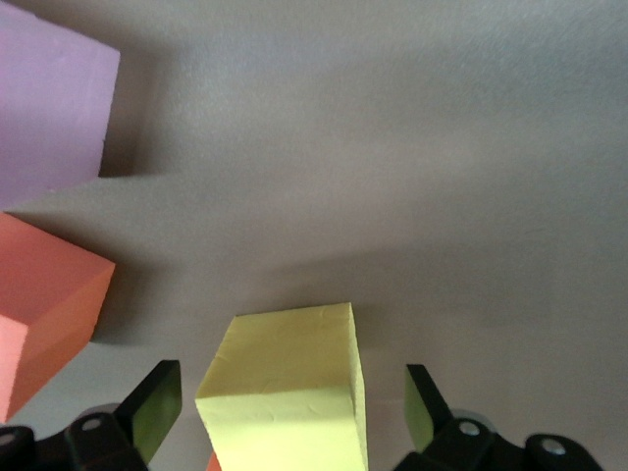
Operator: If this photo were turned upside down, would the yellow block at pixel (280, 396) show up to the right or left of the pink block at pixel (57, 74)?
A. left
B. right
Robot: A.
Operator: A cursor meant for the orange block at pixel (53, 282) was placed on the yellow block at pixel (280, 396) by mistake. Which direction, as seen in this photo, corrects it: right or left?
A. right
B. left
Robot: B.
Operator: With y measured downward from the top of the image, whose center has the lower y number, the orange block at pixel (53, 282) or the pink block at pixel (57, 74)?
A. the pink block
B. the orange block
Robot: A.
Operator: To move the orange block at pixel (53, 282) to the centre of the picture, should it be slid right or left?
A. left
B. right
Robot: B.
